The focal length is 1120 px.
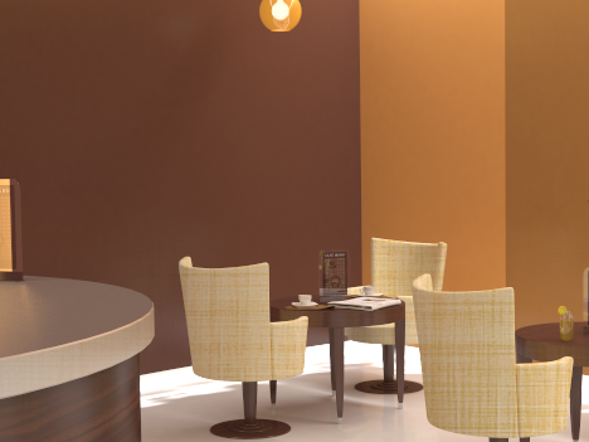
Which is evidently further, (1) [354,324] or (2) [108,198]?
(2) [108,198]

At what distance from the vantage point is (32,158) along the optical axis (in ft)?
23.1

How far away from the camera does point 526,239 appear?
26.0 feet

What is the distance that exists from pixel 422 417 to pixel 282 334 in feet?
3.85

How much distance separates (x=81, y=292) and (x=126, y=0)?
3.98 meters

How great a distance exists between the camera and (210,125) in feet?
26.8

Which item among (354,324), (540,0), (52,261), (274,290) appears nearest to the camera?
(354,324)

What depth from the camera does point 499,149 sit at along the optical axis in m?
8.08

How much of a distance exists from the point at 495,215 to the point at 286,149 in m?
1.70

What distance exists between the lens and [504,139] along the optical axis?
26.4 ft

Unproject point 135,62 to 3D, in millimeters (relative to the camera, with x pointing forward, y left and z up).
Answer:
(7681, 1097, 1093)

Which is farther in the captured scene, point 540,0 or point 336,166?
point 336,166

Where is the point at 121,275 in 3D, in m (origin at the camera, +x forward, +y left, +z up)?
(7.63, 1.19, -0.37)

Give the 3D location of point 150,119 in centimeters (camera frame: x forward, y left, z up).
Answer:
(779, 101, 71)

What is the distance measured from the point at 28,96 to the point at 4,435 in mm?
4543

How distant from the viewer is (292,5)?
25.5ft

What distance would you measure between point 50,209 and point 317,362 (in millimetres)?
2659

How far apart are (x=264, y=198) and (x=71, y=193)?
5.80 ft

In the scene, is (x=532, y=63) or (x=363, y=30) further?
(x=363, y=30)

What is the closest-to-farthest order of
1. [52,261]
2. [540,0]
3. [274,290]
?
[52,261], [540,0], [274,290]

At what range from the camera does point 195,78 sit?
8.08 metres

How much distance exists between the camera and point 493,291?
4794mm

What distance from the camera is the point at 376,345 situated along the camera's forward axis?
30.6 feet
